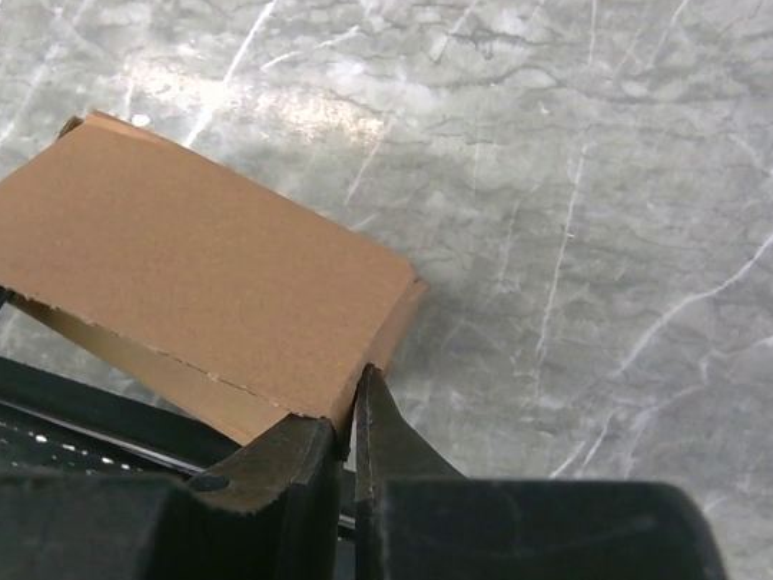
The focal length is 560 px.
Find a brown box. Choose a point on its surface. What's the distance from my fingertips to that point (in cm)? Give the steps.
Where the fingertips would meet: at (351, 382), depth ≈ 14.9 cm
Brown box: at (215, 290), depth ≈ 13.4 cm
Ahead = object depth - fingertip depth = 13.4 - 14.9 = -1.5 cm
Right of the fingertips ≈ -3.2 cm
Down from the fingertips ≈ -2.4 cm
Straight-line distance = sqrt(ahead^2 + right^2 + down^2) = sqrt((-1.5)^2 + (-3.2)^2 + (-2.4)^2) = 4.3 cm
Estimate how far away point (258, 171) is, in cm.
25.6
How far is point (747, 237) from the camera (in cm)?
22.6
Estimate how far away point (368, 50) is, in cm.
24.2
